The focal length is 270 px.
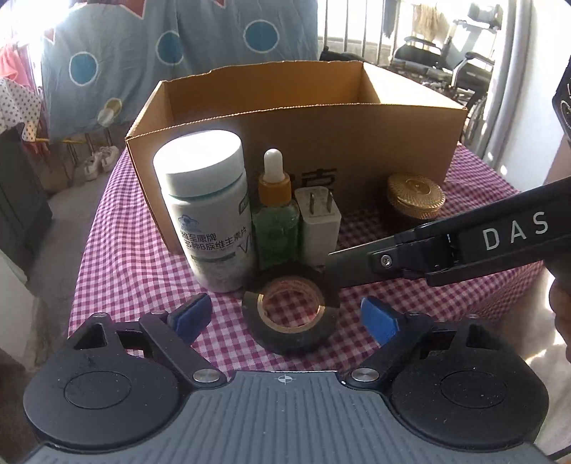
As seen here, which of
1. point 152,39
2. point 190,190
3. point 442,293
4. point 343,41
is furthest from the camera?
point 343,41

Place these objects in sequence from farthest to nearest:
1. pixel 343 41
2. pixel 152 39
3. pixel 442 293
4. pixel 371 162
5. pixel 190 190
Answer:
pixel 343 41 → pixel 152 39 → pixel 371 162 → pixel 442 293 → pixel 190 190

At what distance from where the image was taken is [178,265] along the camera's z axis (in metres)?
0.200

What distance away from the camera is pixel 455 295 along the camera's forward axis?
0.177 m

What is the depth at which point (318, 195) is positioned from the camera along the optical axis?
7.54 inches

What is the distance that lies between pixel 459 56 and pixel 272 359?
174.4cm

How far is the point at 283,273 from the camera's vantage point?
0.594 ft

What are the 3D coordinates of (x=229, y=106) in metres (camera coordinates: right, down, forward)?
(-0.076, -0.172, 0.324)

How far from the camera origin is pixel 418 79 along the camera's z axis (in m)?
1.102

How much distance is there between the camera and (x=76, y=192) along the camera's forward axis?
107.4 cm

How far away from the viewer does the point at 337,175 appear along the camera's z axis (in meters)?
0.209

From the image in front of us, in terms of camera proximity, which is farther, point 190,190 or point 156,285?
point 156,285

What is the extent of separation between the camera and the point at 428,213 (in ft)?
0.634

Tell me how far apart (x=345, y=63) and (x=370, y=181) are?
223 millimetres

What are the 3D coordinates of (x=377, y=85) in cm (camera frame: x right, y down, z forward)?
(12.6, -20.9, 31.6)

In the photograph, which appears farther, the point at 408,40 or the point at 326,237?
the point at 408,40

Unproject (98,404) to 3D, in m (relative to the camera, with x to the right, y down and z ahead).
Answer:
(-0.040, 0.036, 0.038)

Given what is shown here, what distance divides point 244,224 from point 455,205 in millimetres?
236

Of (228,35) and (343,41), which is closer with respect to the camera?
(228,35)

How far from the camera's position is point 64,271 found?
717 mm

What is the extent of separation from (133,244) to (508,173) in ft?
4.217

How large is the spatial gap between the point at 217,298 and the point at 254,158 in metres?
0.100

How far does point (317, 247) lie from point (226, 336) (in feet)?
0.285
